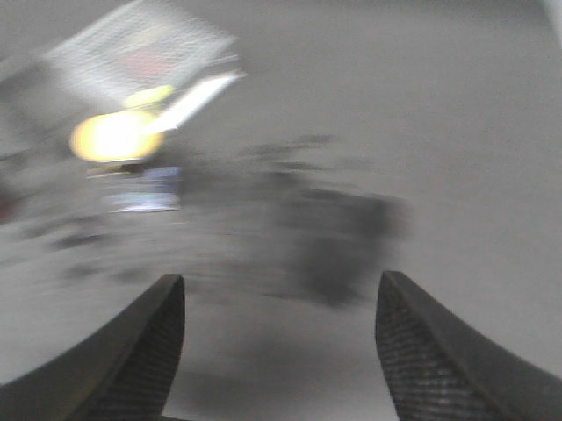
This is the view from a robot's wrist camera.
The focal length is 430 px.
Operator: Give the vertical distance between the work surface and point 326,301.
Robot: Point 326,301 is 0.0 centimetres above the work surface.
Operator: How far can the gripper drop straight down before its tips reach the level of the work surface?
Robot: To bring its tips level with the work surface, the hand must descend 17.3 centimetres.
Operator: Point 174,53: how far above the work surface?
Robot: Point 174,53 is 3.8 centimetres above the work surface.
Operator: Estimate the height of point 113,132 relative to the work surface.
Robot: Relative to the work surface, the height of point 113,132 is 7.5 centimetres.
